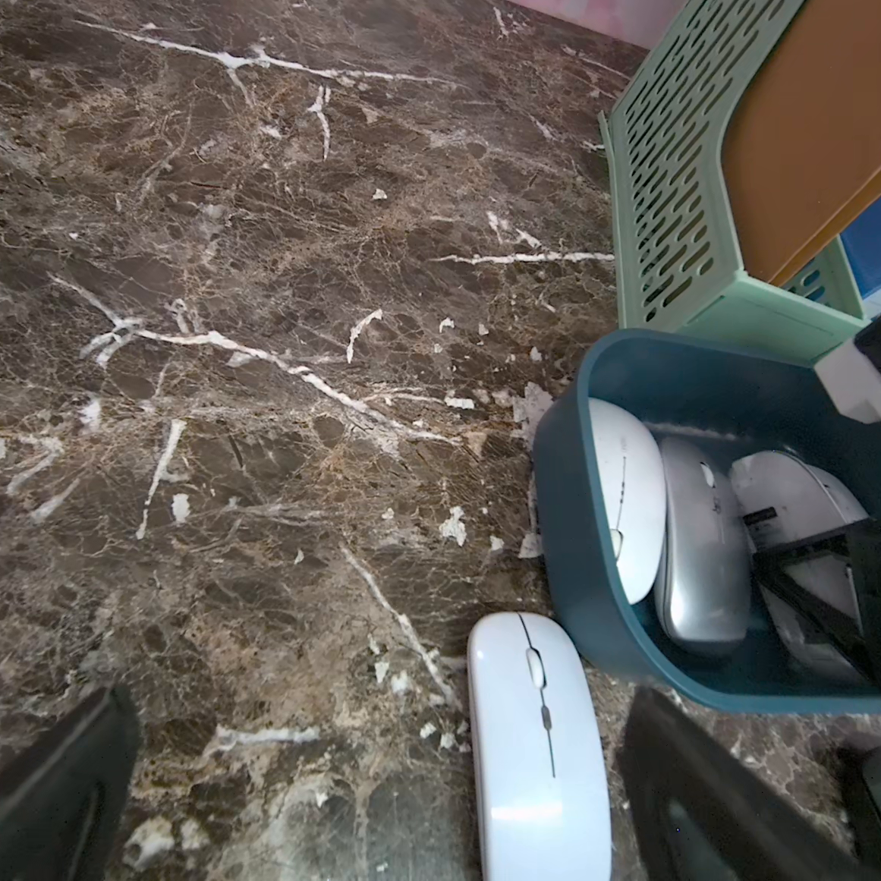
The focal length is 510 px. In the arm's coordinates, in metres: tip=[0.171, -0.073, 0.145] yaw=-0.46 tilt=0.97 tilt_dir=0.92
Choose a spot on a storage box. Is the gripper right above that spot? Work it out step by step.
Storage box: at (577, 571)
Spot straight below the gripper: (289, 706)
Offset right in the image ≈ 0.118 m
Offset up in the image ≈ 0.050 m
Image right, in the arm's axes = (cos(yaw), sin(yaw)) = (cos(-0.46), sin(-0.46)) = (0.896, -0.444)
Image up, in the arm's axes = (-sin(yaw), cos(yaw)) = (0.444, 0.896)
Move = offset right * image right + offset up * image up = 0.118 * (0.896, -0.444) + 0.050 * (0.444, 0.896) = (0.128, -0.008) m
New position = tip + move = (0.171, -0.073) + (0.128, -0.008) = (0.299, -0.081) m
Distance to move = sqrt(0.128^2 + (-0.008)^2) = 0.128 m
Lined up (within 0.02 m)? 0.128 >= 0.02, so no
